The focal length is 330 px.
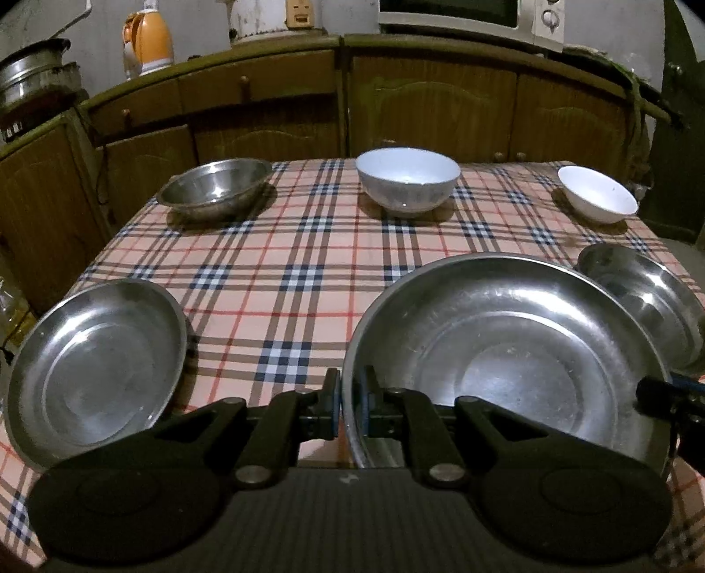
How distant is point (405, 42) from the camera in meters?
0.51

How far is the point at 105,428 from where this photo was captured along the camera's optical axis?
192mm

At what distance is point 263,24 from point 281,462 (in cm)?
92.3

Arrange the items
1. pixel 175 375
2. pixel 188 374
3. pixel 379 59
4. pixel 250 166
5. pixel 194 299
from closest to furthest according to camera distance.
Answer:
1. pixel 175 375
2. pixel 188 374
3. pixel 194 299
4. pixel 250 166
5. pixel 379 59

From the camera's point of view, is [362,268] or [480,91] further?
[480,91]

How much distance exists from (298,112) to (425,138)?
29.0cm

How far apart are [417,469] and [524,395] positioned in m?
0.15

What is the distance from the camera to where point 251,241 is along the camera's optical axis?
0.37m

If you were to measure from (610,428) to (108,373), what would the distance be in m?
0.39

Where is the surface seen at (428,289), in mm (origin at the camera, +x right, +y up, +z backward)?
(50, 7, -211)

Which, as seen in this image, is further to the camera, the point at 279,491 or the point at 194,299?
the point at 194,299

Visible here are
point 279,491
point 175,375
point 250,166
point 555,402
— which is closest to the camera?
point 279,491

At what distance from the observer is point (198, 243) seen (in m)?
0.37

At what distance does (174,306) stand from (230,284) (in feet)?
0.23

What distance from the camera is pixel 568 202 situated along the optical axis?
0.46 m

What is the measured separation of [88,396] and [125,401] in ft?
0.16

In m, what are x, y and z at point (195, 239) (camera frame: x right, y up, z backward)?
(-0.199, 0.078, -0.380)

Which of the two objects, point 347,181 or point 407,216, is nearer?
point 407,216

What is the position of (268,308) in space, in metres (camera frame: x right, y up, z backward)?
(-0.075, -0.007, -0.291)

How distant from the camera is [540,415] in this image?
0.551 feet

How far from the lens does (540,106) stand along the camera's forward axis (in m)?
0.56

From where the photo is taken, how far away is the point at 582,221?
16.29 inches

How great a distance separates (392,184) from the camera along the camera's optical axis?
33.4cm
